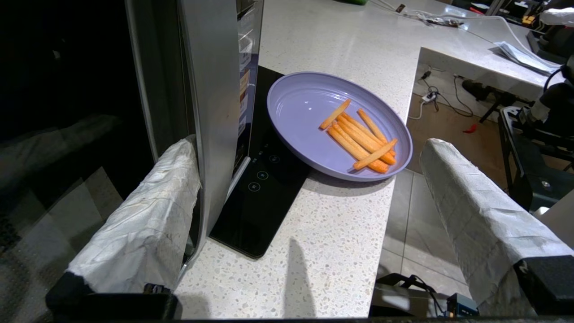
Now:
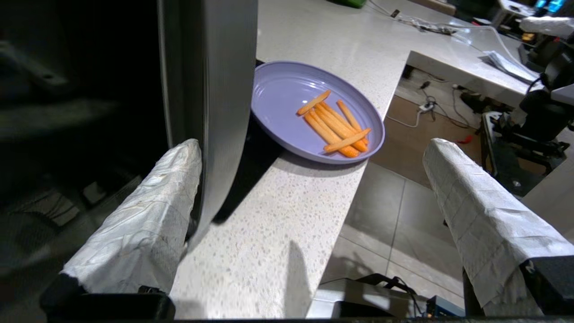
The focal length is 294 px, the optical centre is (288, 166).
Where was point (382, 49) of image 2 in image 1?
[393, 47]
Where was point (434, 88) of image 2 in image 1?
[435, 78]
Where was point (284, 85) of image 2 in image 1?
[302, 97]
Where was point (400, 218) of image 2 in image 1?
[411, 213]
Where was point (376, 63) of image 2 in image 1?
[389, 64]
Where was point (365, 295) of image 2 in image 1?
[384, 296]
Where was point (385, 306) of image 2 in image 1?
[405, 306]
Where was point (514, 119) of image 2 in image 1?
[535, 114]
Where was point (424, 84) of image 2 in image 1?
[425, 74]
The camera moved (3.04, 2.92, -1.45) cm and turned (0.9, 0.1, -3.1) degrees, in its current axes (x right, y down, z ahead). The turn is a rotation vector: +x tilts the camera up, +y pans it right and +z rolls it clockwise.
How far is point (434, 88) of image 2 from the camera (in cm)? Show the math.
Same point in image 1: (435, 78)
Lens distortion: small
With the camera's turn undone = (435, 78) rotated by (-0.9, -0.1, 3.1) degrees = (438, 91)
Parallax in x = 438 − 434 = 4 px, too small to triangulate
Depth ≈ 256.6 cm
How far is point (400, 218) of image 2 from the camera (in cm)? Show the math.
Same point in image 1: (411, 213)
Lens distortion: small
With the camera's turn undone = (411, 213) rotated by (-0.9, -0.1, 3.1) degrees = (408, 224)
Parallax in x = 408 − 400 = 8 px, too small to triangulate
Depth ≈ 141.6 cm
